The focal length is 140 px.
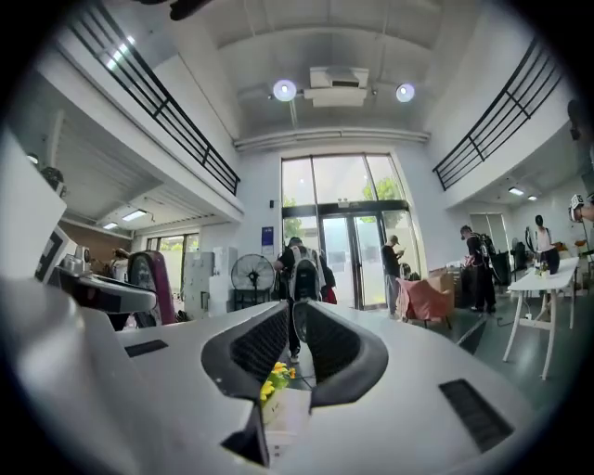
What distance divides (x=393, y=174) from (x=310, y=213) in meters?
2.872

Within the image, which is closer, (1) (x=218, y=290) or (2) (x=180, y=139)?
(2) (x=180, y=139)

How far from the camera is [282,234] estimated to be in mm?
3423

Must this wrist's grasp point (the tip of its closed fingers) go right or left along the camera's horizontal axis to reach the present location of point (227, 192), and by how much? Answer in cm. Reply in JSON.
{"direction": "left", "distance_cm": 145.6}

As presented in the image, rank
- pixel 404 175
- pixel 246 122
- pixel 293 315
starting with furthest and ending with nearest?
pixel 246 122
pixel 404 175
pixel 293 315

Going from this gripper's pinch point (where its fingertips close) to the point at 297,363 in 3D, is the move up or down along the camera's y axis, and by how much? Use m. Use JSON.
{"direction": "down", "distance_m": 1.453}

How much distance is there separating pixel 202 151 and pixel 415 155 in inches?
227.69

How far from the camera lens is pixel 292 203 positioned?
3638 mm

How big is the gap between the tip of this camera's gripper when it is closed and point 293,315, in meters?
1.465

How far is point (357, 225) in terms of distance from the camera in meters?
3.344

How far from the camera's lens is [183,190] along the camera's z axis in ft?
5.871

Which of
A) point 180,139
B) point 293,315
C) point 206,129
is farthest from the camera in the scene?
point 206,129

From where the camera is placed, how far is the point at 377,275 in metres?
3.010

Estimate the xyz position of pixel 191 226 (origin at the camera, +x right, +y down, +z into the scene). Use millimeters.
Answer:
(-3111, -231, 3582)

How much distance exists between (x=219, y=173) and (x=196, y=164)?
1.132 metres

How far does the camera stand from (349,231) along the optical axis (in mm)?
3327

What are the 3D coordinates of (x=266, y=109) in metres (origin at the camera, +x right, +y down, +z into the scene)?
(-0.920, -3.840, 3.389)

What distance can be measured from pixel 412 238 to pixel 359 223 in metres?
1.543

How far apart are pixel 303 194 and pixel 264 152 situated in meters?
1.851

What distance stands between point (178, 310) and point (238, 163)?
441.1 centimetres

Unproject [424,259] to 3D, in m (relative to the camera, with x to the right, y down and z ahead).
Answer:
(3.103, 0.601, 2.697)

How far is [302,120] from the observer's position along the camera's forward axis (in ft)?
12.294

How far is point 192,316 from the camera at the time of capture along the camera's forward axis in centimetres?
256.2

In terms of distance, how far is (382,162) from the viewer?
3708 millimetres

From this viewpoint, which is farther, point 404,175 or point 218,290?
point 404,175

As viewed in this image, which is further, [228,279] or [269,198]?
[269,198]

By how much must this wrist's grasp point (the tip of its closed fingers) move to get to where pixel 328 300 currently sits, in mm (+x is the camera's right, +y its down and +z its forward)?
(610, 1221, 2444)
